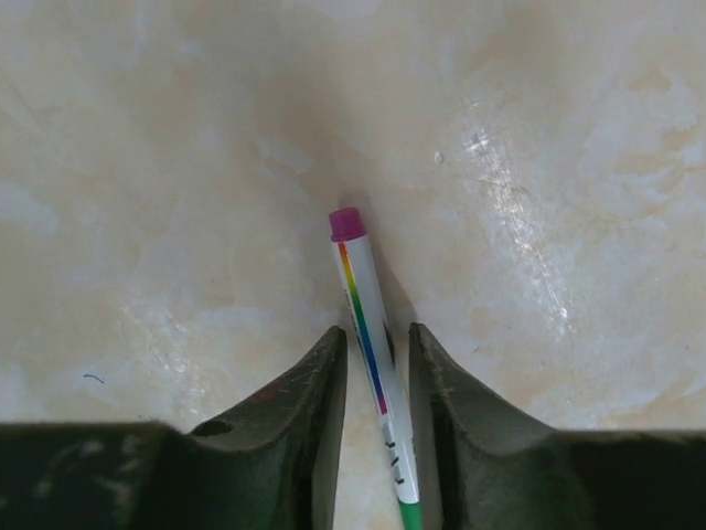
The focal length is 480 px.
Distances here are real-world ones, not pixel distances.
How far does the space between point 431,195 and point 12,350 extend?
0.141 m

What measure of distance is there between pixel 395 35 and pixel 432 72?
0.014 m

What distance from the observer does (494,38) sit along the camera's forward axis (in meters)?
0.126

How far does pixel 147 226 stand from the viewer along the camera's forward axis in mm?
146

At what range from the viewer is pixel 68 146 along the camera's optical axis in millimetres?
140

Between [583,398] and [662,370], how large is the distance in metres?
0.028

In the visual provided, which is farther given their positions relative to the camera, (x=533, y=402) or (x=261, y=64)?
(x=533, y=402)

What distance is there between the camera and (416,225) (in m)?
0.142

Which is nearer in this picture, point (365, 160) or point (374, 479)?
point (365, 160)

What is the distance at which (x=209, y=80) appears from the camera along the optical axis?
0.438 ft

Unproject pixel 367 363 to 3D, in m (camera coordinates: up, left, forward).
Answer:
(-0.030, -0.005, 0.146)

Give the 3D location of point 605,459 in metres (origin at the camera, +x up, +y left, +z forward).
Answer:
(-0.014, -0.018, 0.032)

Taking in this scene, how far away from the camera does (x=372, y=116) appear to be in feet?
0.439

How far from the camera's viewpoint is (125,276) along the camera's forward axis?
0.494 ft

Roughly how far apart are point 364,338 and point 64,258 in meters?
0.094

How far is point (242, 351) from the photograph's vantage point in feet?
0.511

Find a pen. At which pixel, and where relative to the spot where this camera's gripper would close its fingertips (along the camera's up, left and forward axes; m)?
(370, 332), offset (0.001, 0.003, -0.007)
